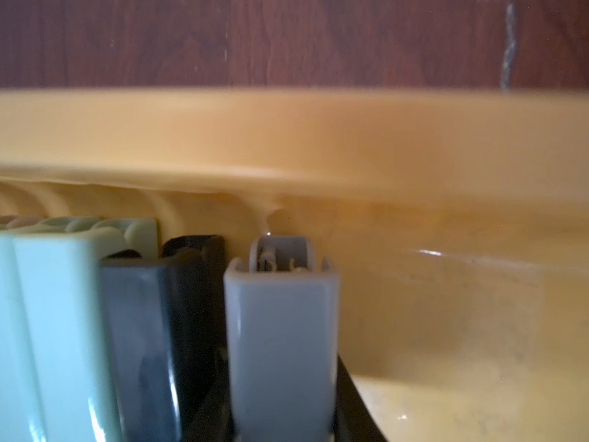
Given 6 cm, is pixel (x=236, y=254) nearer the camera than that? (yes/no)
No
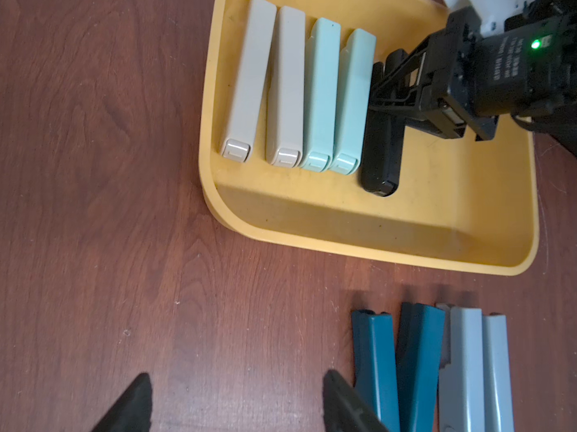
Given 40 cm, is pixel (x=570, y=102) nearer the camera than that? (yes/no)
Yes
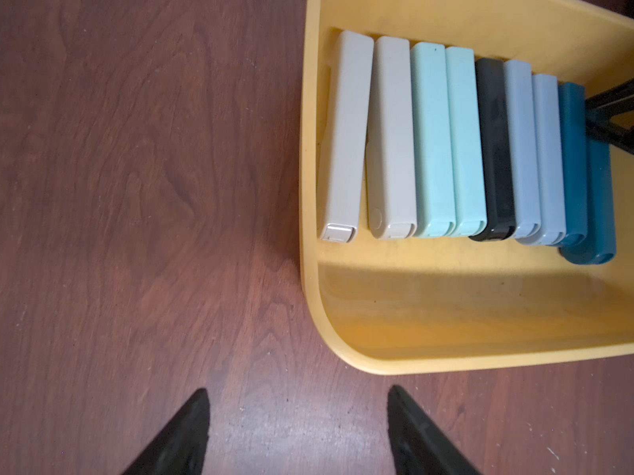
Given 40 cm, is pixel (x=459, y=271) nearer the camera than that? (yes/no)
Yes
